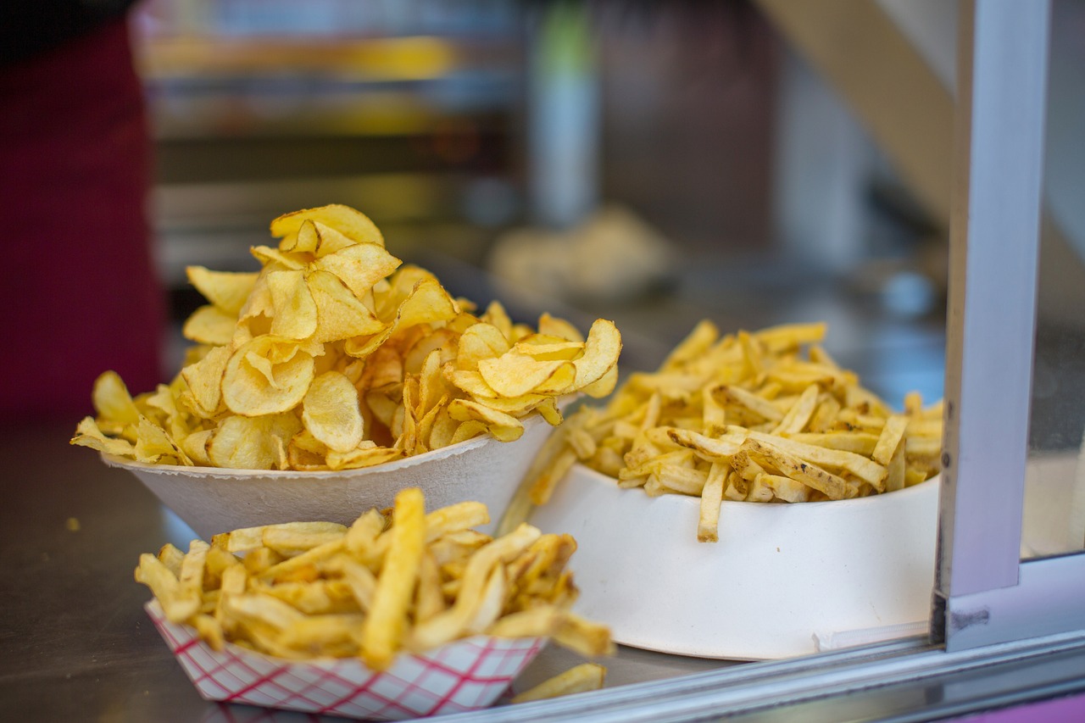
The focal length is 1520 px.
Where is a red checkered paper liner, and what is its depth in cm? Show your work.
Location: (353, 679)
Opposite edges: (177, 659), (512, 679)
Apparent size = √((512 − 177)² + (679 − 659)²) = 336 px
Physical size ≈ 13.4 cm
Distance from the camera = focal length × physical size / apparent size = 1520 × 13.4 / 336 = 60.6 cm
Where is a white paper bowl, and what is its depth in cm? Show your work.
Location: (343, 487)
Opposite edges: (105, 461), (525, 468)
Apparent size = √((525 − 105)² + (468 − 461)²) = 420 px
Physical size ≈ 18.6 cm
Distance from the camera = focal length × physical size / apparent size = 1520 × 18.6 / 420 = 67.3 cm
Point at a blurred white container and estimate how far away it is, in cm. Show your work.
Location: (746, 569)
Opposite edges: (531, 520), (931, 575)
Apparent size = √((931 − 531)² + (575 − 520)²) = 404 px
Physical size ≈ 18.7 cm
Distance from the camera = focal length × physical size / apparent size = 1520 × 18.7 / 404 = 70.4 cm
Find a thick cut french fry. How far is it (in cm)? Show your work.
Location: (395, 581)
Opposite edges: (375, 668), (414, 487)
Apparent size = √((414 − 375)² + (668 − 487)²) = 185 px
Physical size ≈ 6.9 cm
Distance from the camera = focal length × physical size / apparent size = 1520 × 6.9 / 185 = 56.7 cm
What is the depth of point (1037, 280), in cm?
62.9
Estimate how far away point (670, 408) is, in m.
0.81
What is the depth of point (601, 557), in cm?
72.8
